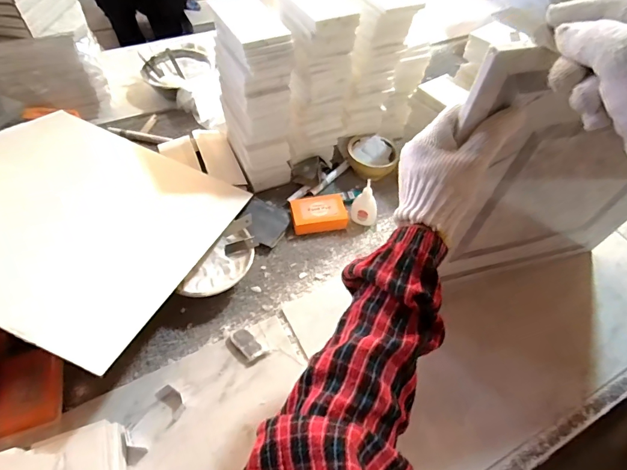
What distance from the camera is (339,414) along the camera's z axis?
26.1 centimetres

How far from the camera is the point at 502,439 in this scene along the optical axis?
49.3 cm

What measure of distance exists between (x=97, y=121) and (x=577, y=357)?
0.972 meters

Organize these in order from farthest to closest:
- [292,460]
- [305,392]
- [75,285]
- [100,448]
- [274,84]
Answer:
1. [274,84]
2. [75,285]
3. [100,448]
4. [305,392]
5. [292,460]

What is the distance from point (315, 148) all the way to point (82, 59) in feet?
1.546

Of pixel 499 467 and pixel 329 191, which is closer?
pixel 499 467

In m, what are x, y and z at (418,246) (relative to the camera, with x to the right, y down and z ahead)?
(0.085, 0.009, 0.319)

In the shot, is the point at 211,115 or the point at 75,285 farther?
the point at 211,115

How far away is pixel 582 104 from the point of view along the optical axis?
0.837 ft

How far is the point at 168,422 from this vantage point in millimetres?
474

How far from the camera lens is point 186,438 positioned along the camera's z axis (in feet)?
1.534

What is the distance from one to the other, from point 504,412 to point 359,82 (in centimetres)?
55.1

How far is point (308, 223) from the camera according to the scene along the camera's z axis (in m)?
0.670

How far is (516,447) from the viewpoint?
49.1cm

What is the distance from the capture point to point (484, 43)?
2.212 feet

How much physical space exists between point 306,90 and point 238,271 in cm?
31.5

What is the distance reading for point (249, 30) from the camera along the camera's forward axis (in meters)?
0.554

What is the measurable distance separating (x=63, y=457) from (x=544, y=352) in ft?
1.996

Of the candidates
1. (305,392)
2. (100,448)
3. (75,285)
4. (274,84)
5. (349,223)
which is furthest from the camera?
(349,223)

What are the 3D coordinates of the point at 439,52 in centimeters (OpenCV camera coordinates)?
(35.8, -52.1, 112.0)

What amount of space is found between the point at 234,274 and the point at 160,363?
0.158m

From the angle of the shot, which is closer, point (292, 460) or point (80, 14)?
point (292, 460)

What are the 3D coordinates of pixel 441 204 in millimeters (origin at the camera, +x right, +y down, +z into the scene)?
(107, -26, 328)
